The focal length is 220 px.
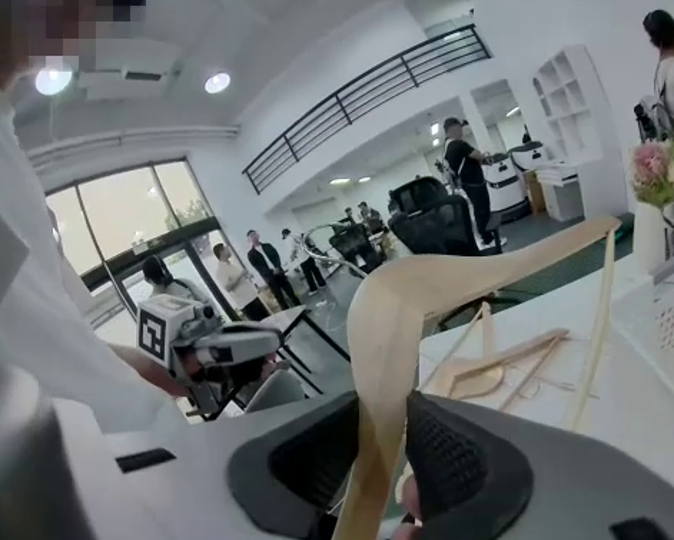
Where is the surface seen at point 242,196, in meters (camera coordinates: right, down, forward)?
(-2.376, -1.808, 5.286)

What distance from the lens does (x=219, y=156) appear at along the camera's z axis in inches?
194.57

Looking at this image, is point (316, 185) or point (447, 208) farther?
point (316, 185)

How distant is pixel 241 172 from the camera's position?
535.1 cm

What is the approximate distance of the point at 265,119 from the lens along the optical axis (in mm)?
4661

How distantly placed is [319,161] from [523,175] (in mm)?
3907

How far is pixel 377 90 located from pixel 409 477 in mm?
5089

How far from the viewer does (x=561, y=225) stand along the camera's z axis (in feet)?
5.67

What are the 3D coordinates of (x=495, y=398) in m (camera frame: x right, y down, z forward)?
(0.277, 0.233, 0.281)

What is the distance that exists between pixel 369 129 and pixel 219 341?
4686 millimetres

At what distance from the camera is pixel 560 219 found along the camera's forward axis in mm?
1787

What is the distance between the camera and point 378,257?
2.86 meters

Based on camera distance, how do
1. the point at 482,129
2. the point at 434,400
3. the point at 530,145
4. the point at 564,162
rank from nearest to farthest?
1. the point at 434,400
2. the point at 564,162
3. the point at 530,145
4. the point at 482,129

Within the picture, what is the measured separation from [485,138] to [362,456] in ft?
15.20

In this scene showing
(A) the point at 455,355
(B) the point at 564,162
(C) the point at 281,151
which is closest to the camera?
(A) the point at 455,355

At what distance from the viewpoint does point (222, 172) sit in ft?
16.25

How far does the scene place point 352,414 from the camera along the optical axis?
0.311 ft

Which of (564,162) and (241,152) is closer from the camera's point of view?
(564,162)

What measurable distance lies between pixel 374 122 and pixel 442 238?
3788 mm

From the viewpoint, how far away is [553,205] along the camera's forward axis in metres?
1.86

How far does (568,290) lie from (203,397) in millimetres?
770

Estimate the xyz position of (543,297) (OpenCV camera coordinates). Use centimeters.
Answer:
(51.8, 6.2, 39.3)

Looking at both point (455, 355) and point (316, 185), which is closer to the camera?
point (455, 355)
